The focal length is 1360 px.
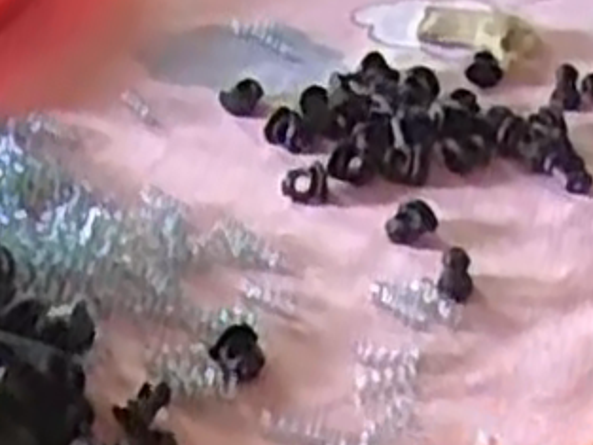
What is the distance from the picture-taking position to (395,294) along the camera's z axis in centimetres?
37.2

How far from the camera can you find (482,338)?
0.367m

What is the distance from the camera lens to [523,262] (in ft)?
1.289

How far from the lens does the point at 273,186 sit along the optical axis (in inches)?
16.65

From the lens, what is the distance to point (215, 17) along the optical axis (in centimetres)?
50.9

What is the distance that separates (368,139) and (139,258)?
3.39 inches

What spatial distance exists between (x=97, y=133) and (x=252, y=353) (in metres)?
0.122

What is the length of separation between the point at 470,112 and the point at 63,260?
0.473 feet

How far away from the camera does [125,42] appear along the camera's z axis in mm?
494

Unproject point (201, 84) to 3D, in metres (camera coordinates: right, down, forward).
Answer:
(-0.033, -0.048, 0.473)

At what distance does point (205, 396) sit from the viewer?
34.6 cm

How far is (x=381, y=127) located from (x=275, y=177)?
37 mm

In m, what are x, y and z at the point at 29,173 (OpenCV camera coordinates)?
(-0.083, -0.015, 0.421)

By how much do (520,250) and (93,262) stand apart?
12.3 cm

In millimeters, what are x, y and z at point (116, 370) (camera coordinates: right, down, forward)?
(-48, 39, 359)

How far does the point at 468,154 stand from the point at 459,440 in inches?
4.75

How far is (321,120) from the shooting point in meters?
0.443

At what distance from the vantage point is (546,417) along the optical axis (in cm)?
33.9
